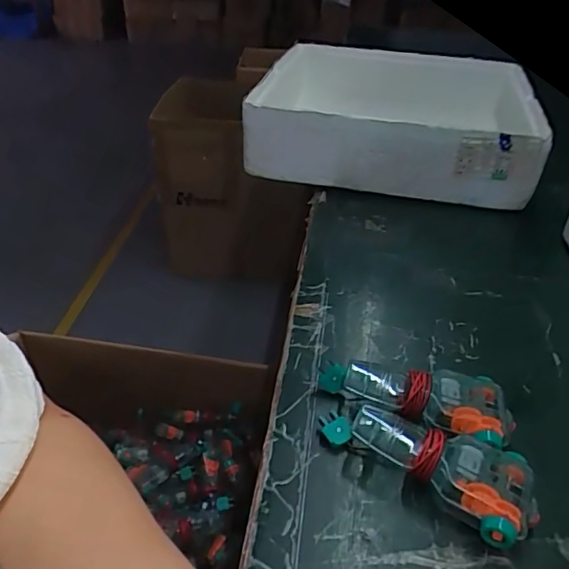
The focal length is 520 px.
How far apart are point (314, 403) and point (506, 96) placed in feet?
2.421

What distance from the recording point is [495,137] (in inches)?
24.13

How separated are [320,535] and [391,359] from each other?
175mm

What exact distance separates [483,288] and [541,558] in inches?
10.78

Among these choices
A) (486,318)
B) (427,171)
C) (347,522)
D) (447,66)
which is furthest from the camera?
(447,66)

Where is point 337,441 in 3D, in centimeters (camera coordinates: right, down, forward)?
(3.9, 11.7, 38.5)

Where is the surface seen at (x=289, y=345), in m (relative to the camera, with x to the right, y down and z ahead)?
(0.004, 0.055, 0.467)

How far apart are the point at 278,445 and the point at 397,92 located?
29.36 inches

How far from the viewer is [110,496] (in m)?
0.270

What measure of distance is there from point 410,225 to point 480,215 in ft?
0.331

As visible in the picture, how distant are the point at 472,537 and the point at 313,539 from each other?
10.3cm

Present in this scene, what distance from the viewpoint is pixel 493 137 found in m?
0.616

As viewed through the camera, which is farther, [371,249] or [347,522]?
[371,249]

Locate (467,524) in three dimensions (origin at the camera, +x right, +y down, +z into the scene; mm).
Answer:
(119, 156, 337)

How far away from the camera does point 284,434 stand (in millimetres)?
395

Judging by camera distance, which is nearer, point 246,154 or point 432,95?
point 246,154

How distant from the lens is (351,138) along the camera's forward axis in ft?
2.118

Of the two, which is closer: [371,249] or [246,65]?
[371,249]

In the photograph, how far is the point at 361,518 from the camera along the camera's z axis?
0.344 meters

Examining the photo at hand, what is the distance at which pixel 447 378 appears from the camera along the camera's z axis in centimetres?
40.4

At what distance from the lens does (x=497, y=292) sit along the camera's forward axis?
1.761 ft

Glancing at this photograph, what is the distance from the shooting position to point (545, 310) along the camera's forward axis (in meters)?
0.514

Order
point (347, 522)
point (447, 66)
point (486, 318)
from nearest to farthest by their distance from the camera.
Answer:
point (347, 522) < point (486, 318) < point (447, 66)
